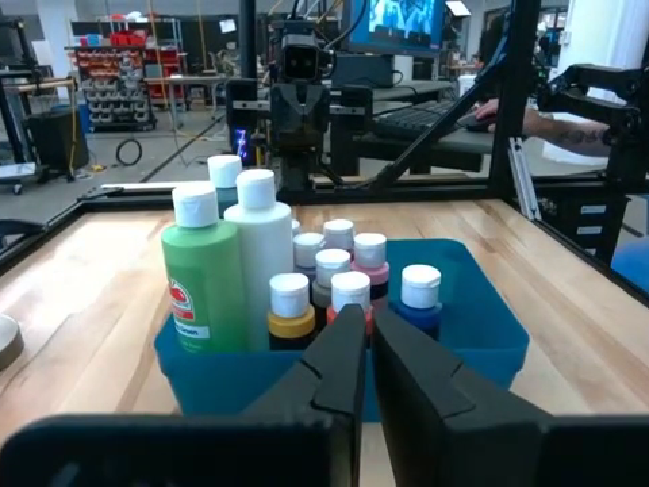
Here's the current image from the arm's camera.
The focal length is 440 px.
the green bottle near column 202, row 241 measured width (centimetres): 4
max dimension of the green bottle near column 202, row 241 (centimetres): 11
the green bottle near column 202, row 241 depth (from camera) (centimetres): 27
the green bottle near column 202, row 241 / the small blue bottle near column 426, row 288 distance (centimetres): 15
